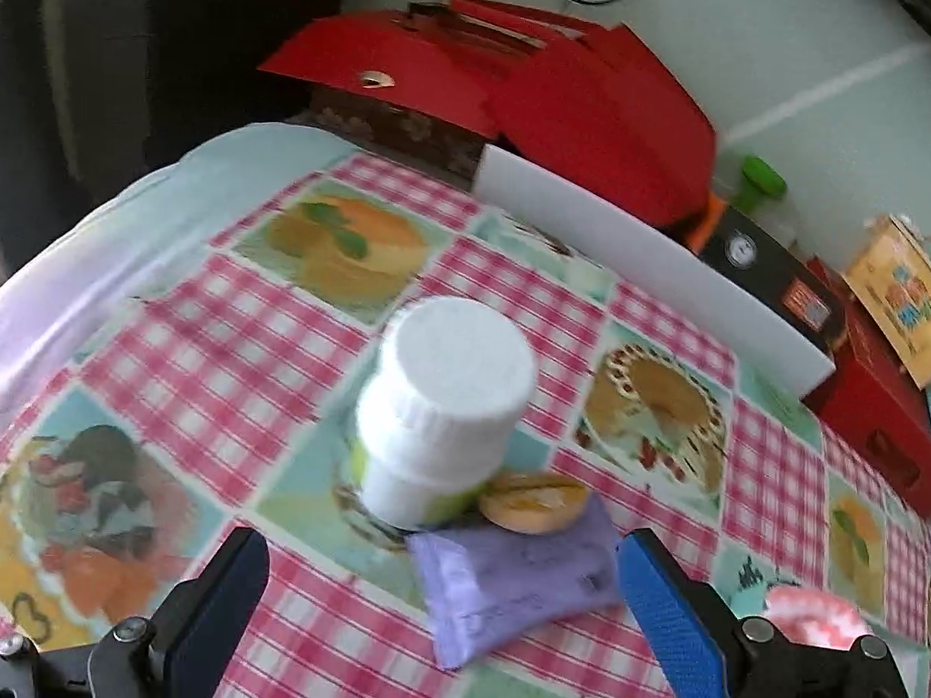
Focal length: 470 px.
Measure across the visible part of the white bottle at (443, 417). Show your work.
Actual size ≈ 5.3 cm
Edge pixels: (367, 383), (505, 445)
Size in pixels = √((505 - 367)² + (445 - 383)²) = 151 px
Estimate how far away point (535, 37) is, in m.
0.32
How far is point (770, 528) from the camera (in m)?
0.26
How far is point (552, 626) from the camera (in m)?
0.20
